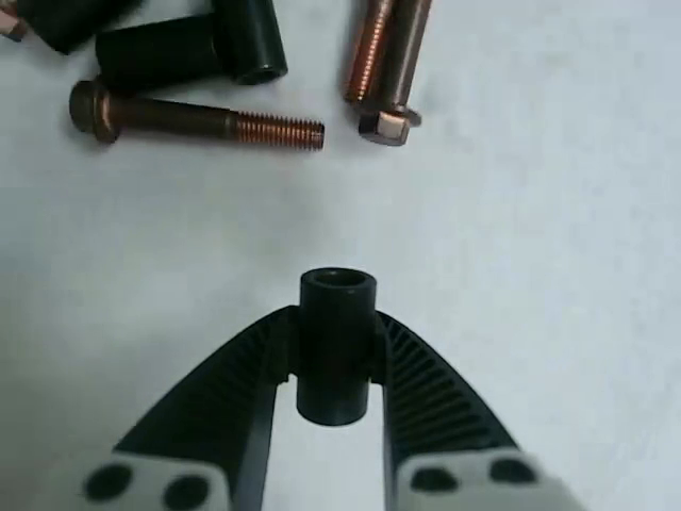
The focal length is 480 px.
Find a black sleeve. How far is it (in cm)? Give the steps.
Pixel: (336, 347)
Edges: (333, 426), (341, 269)
Apparent span = sqrt((341 - 333)^2 + (426 - 269)^2) = 157 px
Physical span: about 4.2 cm
Depth = focal length * physical span / apparent span = 480 * 4.2 / 157 = 12.8 cm
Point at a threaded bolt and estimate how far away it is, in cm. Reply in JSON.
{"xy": [196, 117], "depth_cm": 14.5}
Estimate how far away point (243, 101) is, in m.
0.154
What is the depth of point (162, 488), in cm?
7.1
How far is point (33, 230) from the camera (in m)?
0.160
